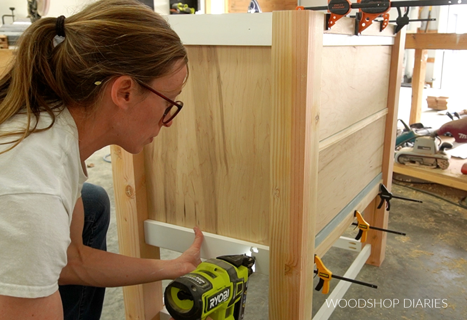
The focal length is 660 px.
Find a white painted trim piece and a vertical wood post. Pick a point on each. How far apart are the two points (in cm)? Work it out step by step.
White painted trim piece: pixel (208, 247), depth ≈ 202.3 cm
Vertical wood post: pixel (387, 153), depth ≈ 265.0 cm
Difference in the image plane ≈ 76.1 cm
Depth difference = 265.0 − 202.3 = 62.7 cm
Total distance = √(difference in the image plane² + depth difference²) = √(76.1² + 62.7²) = 98.6 cm
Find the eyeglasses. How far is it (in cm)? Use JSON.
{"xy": [169, 109], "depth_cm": 166.4}
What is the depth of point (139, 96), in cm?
158.9
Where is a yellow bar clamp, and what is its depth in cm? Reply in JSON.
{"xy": [322, 275], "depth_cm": 200.9}
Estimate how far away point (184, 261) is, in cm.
192.9
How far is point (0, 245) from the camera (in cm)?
137.8
